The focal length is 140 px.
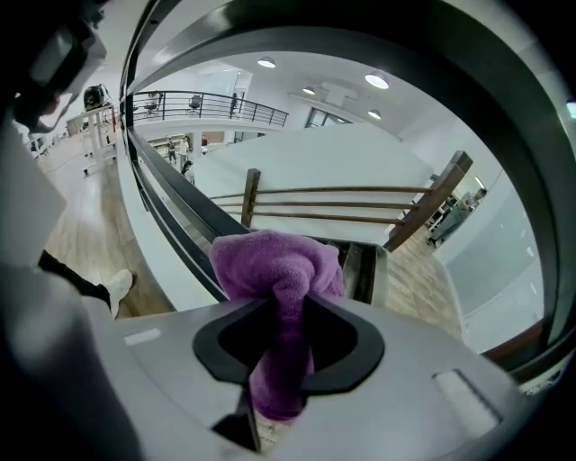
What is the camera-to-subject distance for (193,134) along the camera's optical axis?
338.6 cm

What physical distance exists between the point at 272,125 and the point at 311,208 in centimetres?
665.4

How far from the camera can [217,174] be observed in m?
2.43

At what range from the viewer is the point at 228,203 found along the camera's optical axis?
2552 millimetres

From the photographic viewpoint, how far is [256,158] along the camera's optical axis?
1.83 metres

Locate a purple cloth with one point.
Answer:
(274, 266)

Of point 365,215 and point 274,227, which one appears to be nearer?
point 365,215

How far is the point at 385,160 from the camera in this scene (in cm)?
107.9

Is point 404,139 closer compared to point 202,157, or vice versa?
point 202,157

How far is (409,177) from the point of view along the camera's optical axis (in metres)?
1.01

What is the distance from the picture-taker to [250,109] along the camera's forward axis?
4542 millimetres

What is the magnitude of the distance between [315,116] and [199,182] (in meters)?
6.66

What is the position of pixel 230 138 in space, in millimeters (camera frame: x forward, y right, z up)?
(7360, -3911, 5711)

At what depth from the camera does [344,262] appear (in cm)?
121.7

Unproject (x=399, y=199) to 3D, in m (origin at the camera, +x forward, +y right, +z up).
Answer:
(1.128, 1.070, 0.275)

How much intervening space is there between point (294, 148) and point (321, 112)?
6.70 metres

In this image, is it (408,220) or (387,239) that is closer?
(408,220)

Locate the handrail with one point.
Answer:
(193, 195)

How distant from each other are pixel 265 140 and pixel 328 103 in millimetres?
4790
